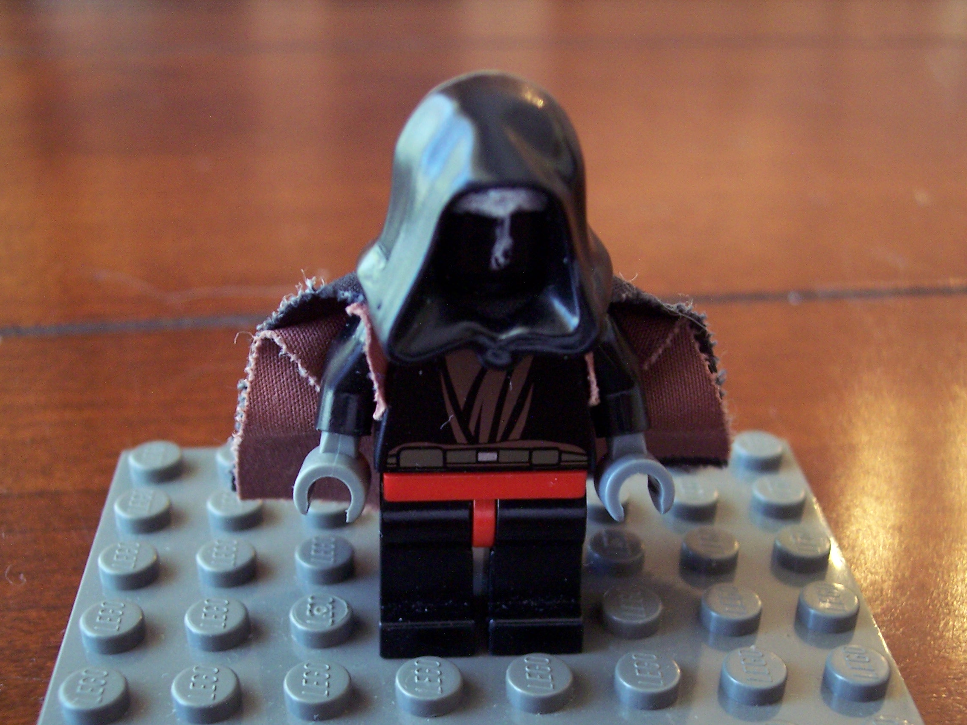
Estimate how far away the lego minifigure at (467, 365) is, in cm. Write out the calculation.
Edge pixels: (493, 71), (493, 655)
Actual size ≈ 4.2 cm
Size in pixels = 655 − 71 = 584 px
Focal length ≈ 1370 px
Depth = focal length × actual size ÷ size in pixels = 1370 × 4.2 ÷ 584 = 9.9 cm
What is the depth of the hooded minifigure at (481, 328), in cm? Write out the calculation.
Edge pixels: (550, 96), (242, 497)
Actual size ≈ 3.6 cm
Size in pixels = √((550 − 242)² + (497 − 96)²) = 506 px
Depth = focal length × actual size ÷ size in pixels = 1370 × 3.6 ÷ 506 = 9.7 cm
